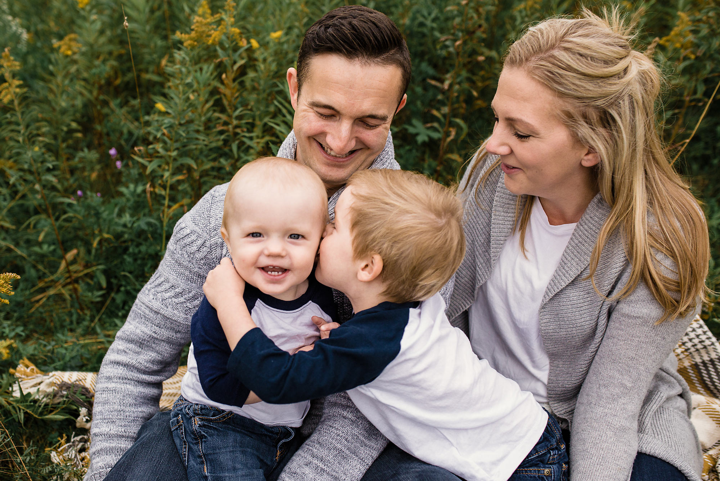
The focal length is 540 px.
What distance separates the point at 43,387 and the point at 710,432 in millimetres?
3023

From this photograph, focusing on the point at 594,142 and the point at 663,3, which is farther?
the point at 663,3

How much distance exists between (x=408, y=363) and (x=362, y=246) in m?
0.38

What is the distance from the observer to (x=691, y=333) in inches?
104

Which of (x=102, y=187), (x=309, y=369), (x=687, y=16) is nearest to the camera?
(x=309, y=369)

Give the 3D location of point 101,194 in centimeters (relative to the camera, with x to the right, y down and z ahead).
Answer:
(-181, -32, 376)

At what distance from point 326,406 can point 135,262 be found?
1.71 metres

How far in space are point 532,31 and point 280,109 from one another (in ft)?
5.48

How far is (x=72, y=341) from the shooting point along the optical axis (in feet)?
9.73

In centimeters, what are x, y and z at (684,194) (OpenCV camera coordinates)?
(116, -17, 192)

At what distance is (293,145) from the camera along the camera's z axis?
214cm

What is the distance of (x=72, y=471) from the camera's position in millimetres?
2238

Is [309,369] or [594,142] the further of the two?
[594,142]

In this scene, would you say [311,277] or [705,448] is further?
[705,448]

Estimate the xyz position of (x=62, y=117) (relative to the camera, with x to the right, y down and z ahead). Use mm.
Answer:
(-1876, -773, 3385)

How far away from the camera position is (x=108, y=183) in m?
3.79

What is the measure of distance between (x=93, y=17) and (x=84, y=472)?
2938 millimetres

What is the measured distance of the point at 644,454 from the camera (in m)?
1.98

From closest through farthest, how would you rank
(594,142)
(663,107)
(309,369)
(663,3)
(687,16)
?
(309,369) → (594,142) → (663,107) → (687,16) → (663,3)

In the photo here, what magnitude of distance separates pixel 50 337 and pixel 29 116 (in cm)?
140

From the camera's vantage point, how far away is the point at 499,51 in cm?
357

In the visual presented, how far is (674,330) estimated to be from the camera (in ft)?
6.23

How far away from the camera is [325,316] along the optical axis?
6.05 feet
